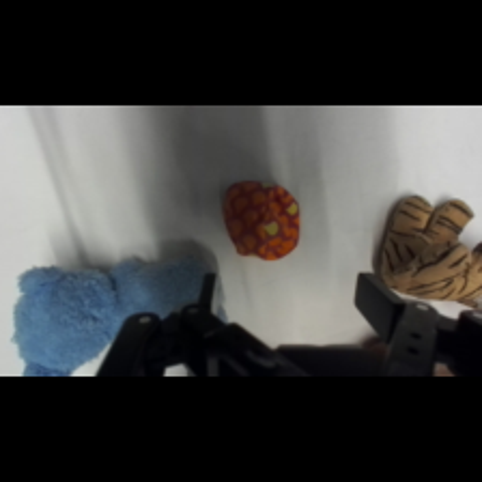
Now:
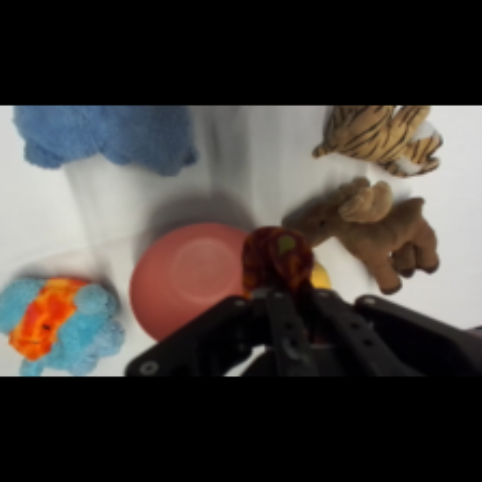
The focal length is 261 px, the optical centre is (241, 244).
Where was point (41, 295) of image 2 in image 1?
out of view
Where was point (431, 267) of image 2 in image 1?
out of view
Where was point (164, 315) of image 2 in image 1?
out of view
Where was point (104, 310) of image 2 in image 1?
out of view
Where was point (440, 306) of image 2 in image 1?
out of view
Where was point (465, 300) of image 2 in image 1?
out of view
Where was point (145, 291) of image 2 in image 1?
out of view
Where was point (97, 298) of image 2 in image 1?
out of view
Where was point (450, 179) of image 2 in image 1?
out of view
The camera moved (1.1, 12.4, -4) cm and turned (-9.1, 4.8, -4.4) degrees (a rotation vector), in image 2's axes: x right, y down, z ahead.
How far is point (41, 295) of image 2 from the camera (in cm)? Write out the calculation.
Match in image 1: out of view, so can't triangulate
Depth ≈ 29.0 cm
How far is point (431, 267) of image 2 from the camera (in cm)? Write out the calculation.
Match in image 1: out of view, so can't triangulate
Depth ≈ 38.3 cm
